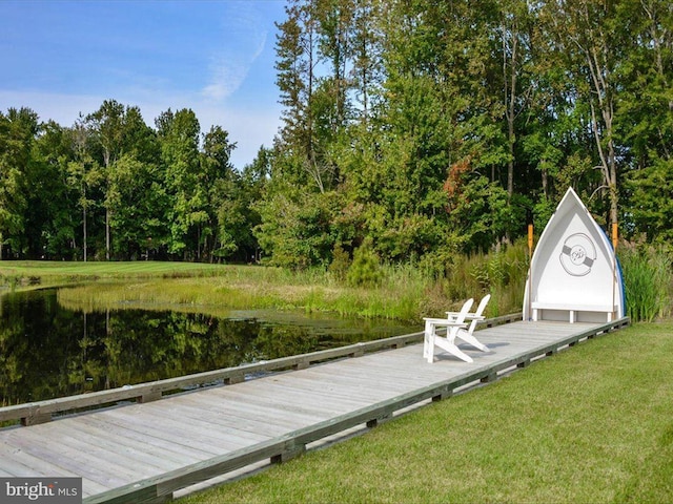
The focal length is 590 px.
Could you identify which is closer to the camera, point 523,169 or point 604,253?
point 604,253

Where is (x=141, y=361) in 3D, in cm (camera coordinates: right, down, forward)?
(-400, 225, 1210)

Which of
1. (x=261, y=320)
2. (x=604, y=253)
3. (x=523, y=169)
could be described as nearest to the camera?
(x=604, y=253)

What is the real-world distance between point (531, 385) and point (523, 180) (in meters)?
29.9

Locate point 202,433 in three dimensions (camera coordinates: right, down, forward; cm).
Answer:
(-131, 178, 579)

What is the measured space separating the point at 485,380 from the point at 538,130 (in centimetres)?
2667

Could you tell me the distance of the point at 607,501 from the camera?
13.9 feet

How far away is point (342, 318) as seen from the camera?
1878cm

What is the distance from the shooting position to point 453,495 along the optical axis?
434 cm

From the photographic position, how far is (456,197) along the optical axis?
27.5 meters

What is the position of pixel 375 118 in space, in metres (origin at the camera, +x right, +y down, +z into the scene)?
(2.10, -7.15, 31.50)

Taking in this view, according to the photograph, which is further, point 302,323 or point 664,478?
point 302,323

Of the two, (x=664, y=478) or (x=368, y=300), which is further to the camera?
(x=368, y=300)

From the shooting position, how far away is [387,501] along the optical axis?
4.21m

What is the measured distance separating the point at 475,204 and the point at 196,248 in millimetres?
39442

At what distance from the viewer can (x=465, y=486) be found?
14.7 ft

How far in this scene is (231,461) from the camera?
4656 mm

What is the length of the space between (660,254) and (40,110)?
5971 cm

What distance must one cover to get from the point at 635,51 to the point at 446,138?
9.49 m

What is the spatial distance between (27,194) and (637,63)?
1917 inches

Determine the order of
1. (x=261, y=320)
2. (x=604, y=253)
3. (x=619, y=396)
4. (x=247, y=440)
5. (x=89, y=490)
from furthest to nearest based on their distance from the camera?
(x=261, y=320), (x=604, y=253), (x=619, y=396), (x=247, y=440), (x=89, y=490)

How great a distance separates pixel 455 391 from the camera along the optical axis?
807 centimetres

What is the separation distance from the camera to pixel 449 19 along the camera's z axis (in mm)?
31844
